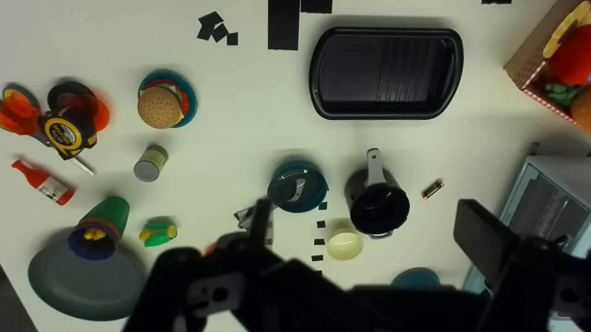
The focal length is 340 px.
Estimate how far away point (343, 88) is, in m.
0.60
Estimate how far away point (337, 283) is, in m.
0.86
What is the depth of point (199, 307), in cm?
11.1
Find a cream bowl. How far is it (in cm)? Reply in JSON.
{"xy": [345, 245], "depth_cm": 76.0}
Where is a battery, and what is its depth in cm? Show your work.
Position in the image: (432, 189)
Endpoints: (422, 197), (443, 180)
Span in pixels = √((443 − 422)² + (197 − 180)²) = 27 px
Actual span ≈ 5.4 cm
Depth = focal length × actual span / span in pixels = 340 × 5.4 / 27 = 68.0 cm
